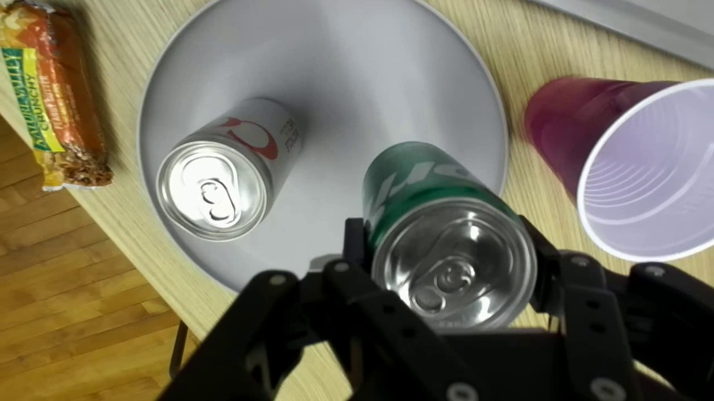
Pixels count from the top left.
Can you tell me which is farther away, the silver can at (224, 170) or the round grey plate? The round grey plate
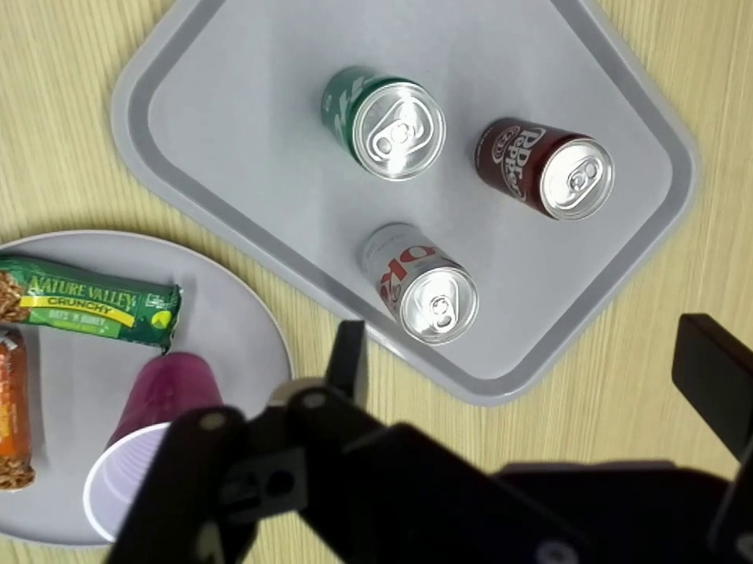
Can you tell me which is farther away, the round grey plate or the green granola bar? The round grey plate
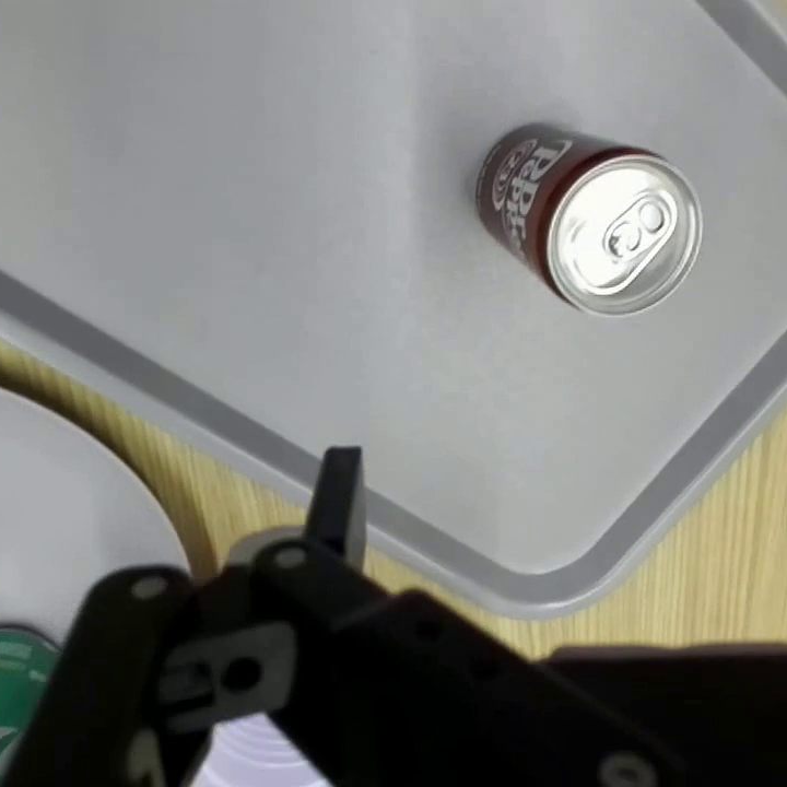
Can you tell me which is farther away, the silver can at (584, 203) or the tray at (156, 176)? The tray
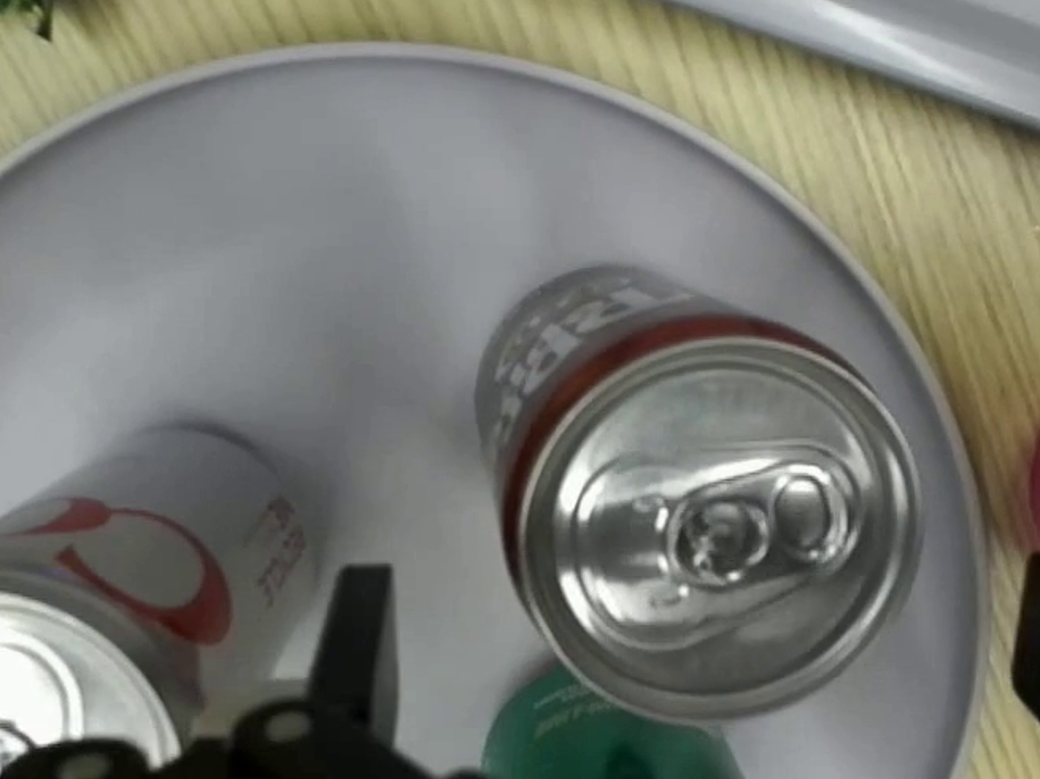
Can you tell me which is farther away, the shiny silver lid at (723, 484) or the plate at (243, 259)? The plate
